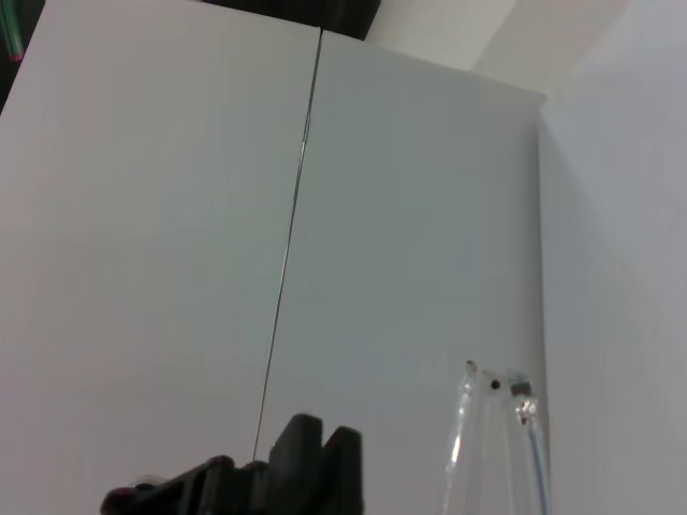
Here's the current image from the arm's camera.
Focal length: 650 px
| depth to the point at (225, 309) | 31.9in |
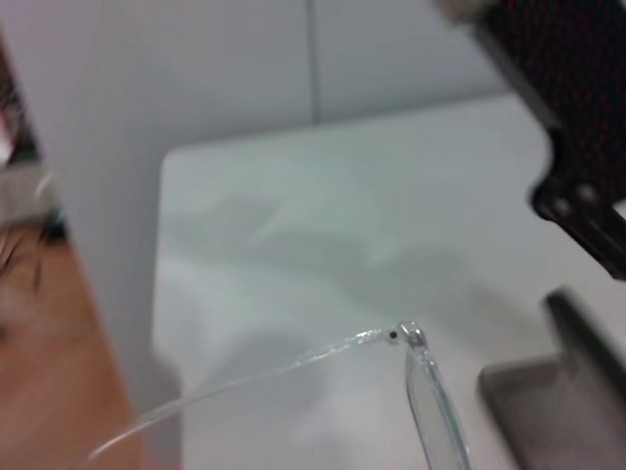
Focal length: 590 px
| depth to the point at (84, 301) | 68.3in |
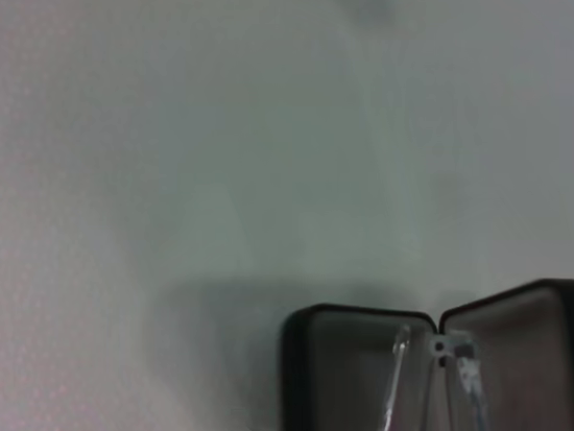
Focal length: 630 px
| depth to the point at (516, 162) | 12.8in |
